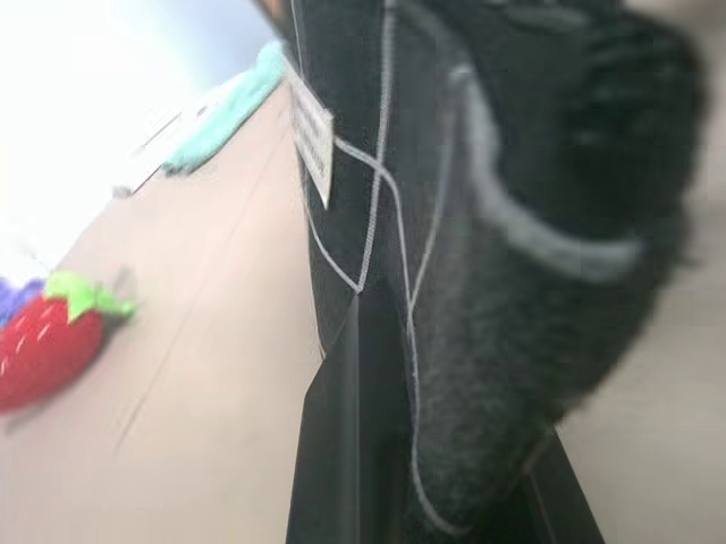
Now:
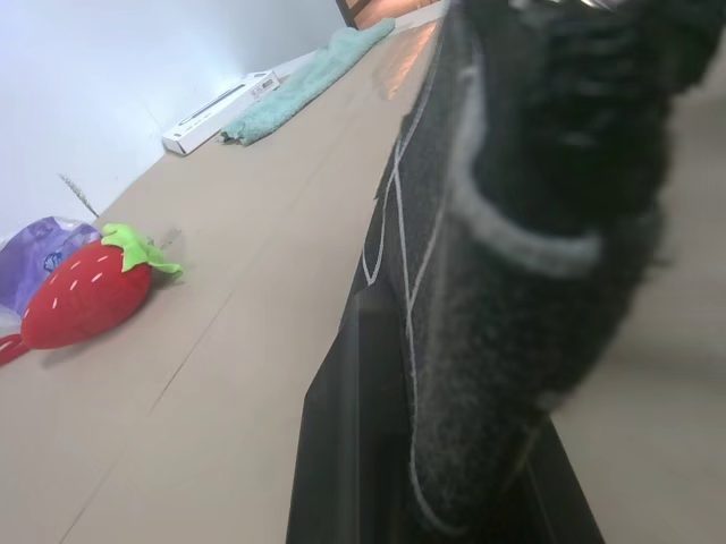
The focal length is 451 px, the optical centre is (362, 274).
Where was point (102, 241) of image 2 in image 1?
[44, 295]
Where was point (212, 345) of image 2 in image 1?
[167, 379]
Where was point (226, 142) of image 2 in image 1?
[168, 174]
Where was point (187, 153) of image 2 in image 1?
[133, 192]
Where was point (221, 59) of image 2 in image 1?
[155, 93]
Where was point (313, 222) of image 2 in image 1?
[254, 240]
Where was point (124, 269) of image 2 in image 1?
[69, 319]
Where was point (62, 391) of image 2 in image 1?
[25, 455]
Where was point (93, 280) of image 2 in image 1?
[39, 336]
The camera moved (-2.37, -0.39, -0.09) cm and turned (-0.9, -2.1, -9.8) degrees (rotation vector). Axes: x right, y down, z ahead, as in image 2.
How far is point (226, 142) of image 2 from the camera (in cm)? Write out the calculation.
Same point in image 1: (168, 174)
Lens distortion: small
With the camera's turn undone = (168, 174) rotated by (0.9, 2.1, 9.8) degrees = (207, 138)
Shift in x = 207 − 226 = -19 px
Pixels from centre = 207 − 362 = -155 px
Depth = (focal length × move right − pixels from centre × move ahead) ÷ shift = (451 × (-2.37) − (-155) × (-0.09)) ÷ (-19) = (-1068.87 − 13.95) ÷ (-19) = -1082.82 ÷ (-19) = 57.0 cm
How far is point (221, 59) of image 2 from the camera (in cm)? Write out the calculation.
Same point in image 1: (155, 93)
Lens distortion: small
With the camera's turn undone = (155, 93) rotated by (0.9, 2.1, 9.8) degrees = (207, 56)
Shift in x = 207 − 221 = -14 px
Pixels from centre = 207 − 362 = -155 px
Depth = (focal length × move right − pixels from centre × move ahead) ÷ shift = (451 × (-2.37) − (-155) × (-0.09)) ÷ (-14) = (-1068.87 − 13.95) ÷ (-14) = -1082.82 ÷ (-14) = 77.3 cm
